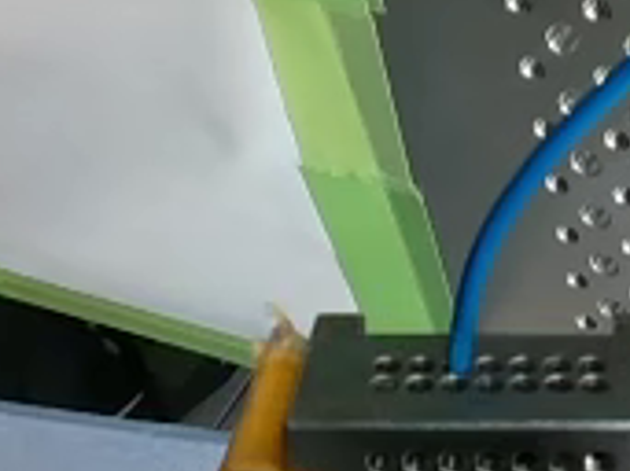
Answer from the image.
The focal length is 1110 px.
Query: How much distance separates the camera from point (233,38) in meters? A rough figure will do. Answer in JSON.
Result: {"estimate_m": 0.33}
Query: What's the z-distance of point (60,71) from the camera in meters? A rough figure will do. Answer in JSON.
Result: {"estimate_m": 0.41}
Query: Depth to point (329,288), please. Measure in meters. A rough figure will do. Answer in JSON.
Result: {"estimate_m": 0.41}
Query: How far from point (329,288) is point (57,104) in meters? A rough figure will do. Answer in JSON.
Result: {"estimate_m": 0.12}
